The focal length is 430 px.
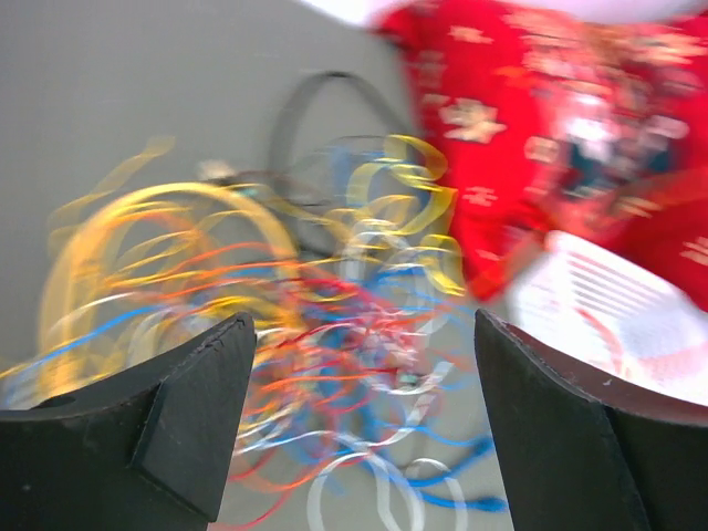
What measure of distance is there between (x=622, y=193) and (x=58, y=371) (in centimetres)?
74.2

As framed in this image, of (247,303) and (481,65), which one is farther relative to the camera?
(481,65)

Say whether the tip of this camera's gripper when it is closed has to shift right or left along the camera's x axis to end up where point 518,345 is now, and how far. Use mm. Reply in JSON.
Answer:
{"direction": "right", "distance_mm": 39}

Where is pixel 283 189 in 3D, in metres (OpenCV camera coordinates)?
(-0.075, -0.076, 0.429)

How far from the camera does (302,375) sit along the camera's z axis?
363 mm

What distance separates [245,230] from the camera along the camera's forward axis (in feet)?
1.262

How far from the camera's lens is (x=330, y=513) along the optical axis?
1.110ft

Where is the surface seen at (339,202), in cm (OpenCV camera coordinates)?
(-2.2, -6.8, 46.8)

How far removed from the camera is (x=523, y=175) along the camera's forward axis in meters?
0.556

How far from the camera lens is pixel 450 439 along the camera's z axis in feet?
1.448

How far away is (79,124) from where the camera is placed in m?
0.332

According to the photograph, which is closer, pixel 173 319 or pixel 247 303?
pixel 173 319

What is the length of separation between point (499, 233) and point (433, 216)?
119 mm

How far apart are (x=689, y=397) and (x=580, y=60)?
0.523 m

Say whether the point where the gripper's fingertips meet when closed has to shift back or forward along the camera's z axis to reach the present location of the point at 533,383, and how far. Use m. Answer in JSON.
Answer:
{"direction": "back", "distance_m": 0.054}

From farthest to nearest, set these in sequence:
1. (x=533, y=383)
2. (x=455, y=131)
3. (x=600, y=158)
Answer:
(x=600, y=158)
(x=455, y=131)
(x=533, y=383)

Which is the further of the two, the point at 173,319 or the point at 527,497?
the point at 173,319

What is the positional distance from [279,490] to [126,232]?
0.224 m

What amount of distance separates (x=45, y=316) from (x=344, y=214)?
0.282 m

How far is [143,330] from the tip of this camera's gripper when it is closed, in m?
0.221

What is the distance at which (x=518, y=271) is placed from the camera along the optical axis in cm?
57.5

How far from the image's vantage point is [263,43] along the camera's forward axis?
495mm

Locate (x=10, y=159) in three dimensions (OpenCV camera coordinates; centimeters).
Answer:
(-24.0, -7.3, 29.4)

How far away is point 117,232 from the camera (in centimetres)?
31.7

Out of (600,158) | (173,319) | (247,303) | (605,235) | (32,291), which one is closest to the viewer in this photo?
(32,291)

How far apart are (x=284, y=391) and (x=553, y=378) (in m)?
0.292

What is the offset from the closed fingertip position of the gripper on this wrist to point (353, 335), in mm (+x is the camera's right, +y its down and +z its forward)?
(-7, 47, 261)
